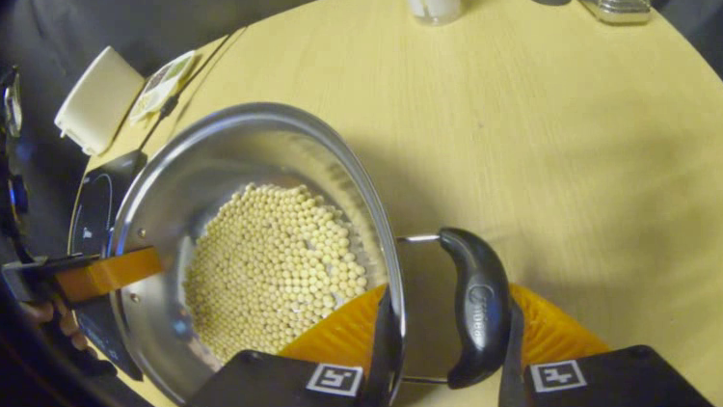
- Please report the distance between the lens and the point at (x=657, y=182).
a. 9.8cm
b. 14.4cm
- b.
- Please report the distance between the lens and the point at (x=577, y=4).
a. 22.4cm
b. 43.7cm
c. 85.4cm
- a.
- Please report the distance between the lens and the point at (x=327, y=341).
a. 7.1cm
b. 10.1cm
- b.
